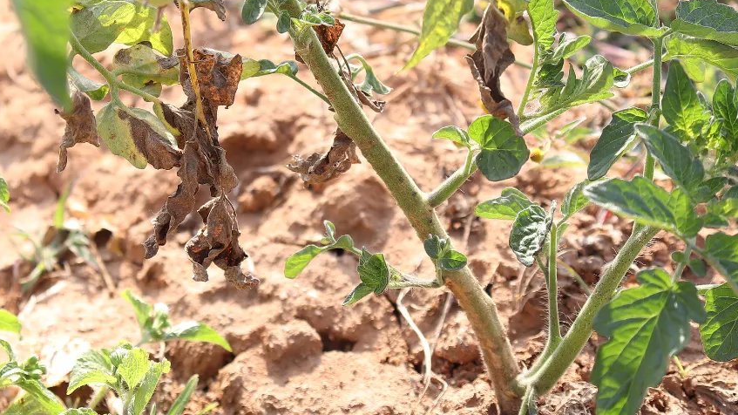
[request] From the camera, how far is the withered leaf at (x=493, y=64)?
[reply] 63.4 cm
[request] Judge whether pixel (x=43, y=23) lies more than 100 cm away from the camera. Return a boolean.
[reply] false
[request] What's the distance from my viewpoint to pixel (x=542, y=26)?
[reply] 63.9 cm
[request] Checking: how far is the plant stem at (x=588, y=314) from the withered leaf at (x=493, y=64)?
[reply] 13.7 cm
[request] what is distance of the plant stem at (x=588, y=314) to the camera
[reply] 66.4 cm
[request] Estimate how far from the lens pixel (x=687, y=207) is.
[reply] 57.4 cm
